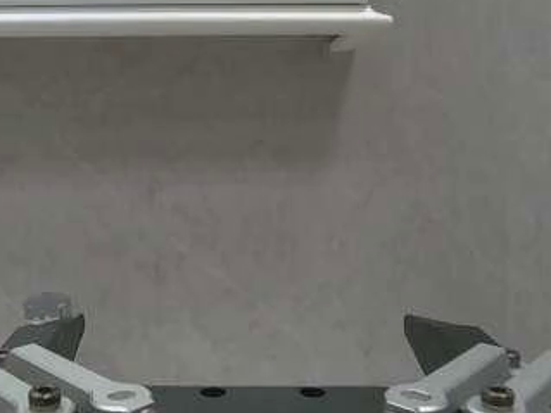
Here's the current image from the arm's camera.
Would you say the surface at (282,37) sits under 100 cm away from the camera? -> Yes.
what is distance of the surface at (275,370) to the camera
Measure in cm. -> 74.0
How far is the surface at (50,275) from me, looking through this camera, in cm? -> 69.3
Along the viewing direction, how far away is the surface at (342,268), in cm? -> 74.3
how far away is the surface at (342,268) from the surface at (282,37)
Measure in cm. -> 25.6
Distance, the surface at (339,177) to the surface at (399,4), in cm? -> 19.8
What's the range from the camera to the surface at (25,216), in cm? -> 68.5
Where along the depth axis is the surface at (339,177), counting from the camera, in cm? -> 73.6
